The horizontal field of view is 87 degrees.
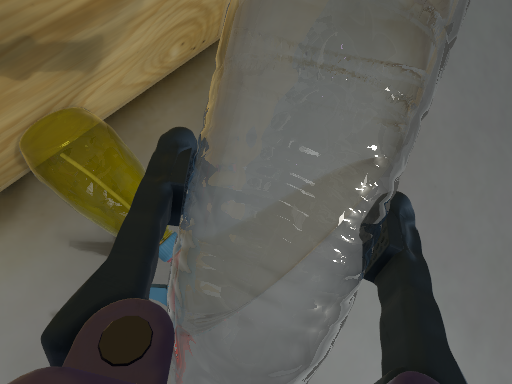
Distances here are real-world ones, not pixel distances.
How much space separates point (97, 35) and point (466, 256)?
24.47 inches

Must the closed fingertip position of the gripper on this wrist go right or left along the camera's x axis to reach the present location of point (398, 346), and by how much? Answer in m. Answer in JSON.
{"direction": "right", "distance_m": 0.026}

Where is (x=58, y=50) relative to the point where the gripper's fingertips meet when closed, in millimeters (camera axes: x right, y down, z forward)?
(-153, -96, 55)

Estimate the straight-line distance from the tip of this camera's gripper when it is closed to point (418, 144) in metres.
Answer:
0.444

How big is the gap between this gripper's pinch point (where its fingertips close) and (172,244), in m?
0.182

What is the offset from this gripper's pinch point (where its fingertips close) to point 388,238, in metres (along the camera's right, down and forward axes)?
(0.037, 0.022, -0.032)

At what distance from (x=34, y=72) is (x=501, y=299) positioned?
748 millimetres

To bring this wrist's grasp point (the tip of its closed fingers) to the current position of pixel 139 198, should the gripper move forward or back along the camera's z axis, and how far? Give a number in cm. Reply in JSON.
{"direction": "back", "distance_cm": 4.8}

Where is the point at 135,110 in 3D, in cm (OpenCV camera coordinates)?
(-15.3, -10.3, 34.3)

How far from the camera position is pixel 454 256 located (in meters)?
0.480

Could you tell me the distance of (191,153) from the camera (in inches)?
4.60

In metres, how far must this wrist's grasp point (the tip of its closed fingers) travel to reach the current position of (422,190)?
0.434

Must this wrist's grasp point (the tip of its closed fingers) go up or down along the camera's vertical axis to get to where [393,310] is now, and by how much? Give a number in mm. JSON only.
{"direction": "down", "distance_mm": 42}

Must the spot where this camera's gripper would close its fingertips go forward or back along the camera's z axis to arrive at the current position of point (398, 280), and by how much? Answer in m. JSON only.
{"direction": "back", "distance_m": 0.042}

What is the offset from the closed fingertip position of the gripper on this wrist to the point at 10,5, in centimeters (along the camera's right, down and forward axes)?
(-14.4, -9.5, 0.8)

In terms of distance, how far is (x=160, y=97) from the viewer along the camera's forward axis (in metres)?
0.353

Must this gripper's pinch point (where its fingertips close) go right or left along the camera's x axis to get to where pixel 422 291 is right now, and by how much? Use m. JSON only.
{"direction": "right", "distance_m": 0.040}

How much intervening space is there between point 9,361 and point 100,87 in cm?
30.3

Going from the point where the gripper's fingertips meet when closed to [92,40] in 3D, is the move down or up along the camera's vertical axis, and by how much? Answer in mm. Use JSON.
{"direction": "up", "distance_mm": 112}

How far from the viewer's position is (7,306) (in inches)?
11.39
